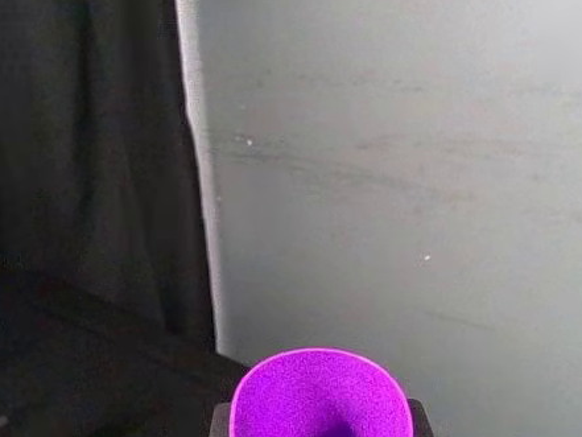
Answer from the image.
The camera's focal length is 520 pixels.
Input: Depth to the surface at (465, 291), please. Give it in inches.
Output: 28.4 inches
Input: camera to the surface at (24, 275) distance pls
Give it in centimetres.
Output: 84.4 centimetres
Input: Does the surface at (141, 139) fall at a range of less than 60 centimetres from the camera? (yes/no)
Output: no
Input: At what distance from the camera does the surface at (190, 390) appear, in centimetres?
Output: 55.9 centimetres
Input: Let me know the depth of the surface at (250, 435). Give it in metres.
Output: 0.158 metres
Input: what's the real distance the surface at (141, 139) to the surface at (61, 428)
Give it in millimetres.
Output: 507 millimetres
